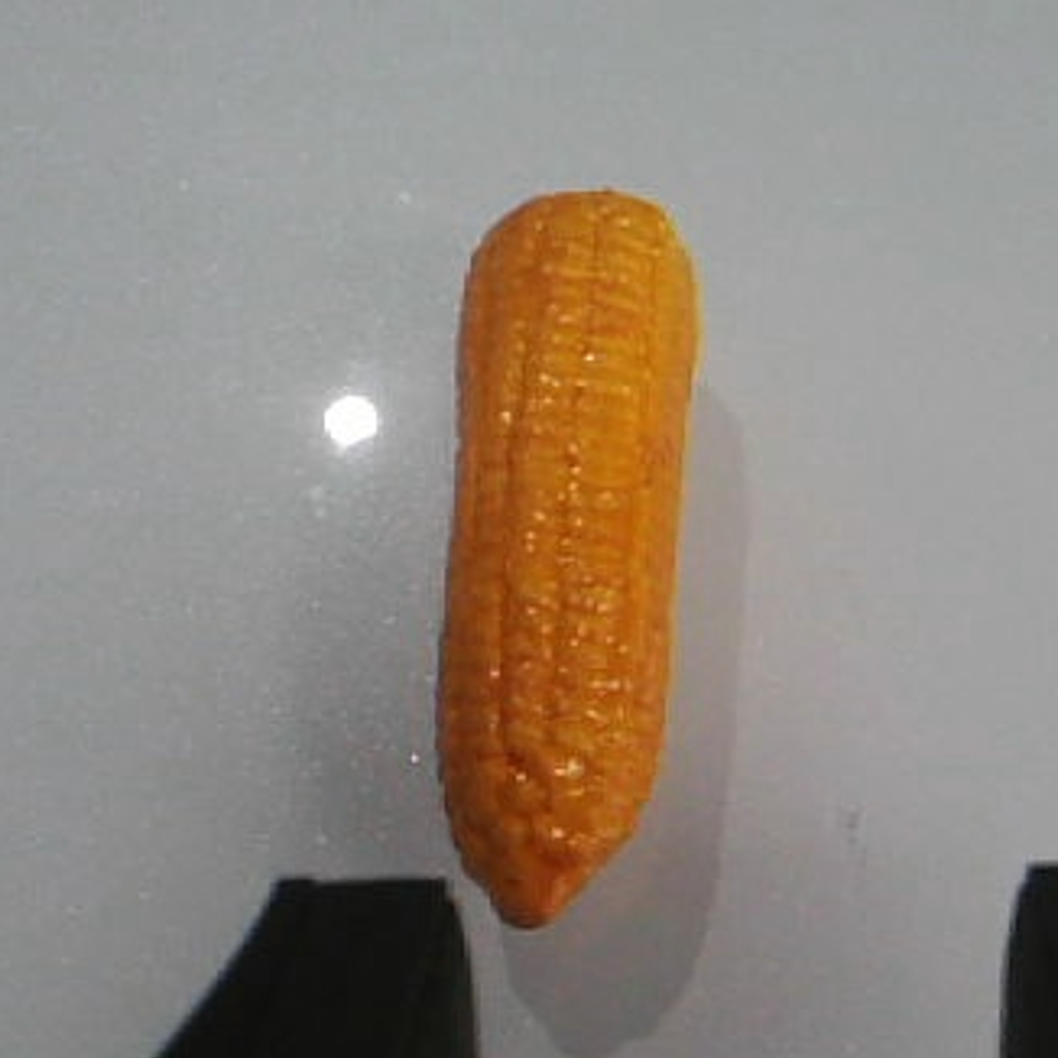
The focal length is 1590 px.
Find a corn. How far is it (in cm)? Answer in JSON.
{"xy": [576, 342], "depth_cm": 28.0}
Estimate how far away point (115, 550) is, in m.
0.31
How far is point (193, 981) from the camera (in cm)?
27.6
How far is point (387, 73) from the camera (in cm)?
36.4
